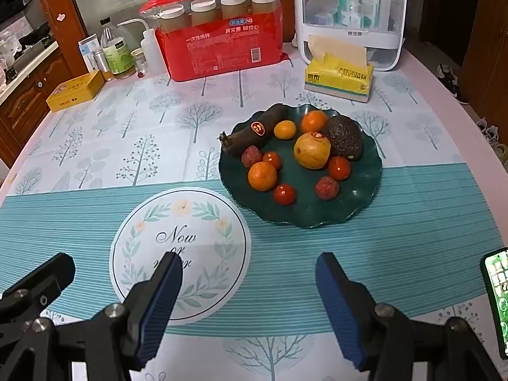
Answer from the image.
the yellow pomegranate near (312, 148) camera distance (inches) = 13.9
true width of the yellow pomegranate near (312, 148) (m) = 0.049
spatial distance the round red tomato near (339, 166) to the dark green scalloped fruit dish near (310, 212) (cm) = 7.9
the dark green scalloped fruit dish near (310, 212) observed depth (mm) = 340
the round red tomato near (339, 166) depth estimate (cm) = 35.8
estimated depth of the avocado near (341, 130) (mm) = 365
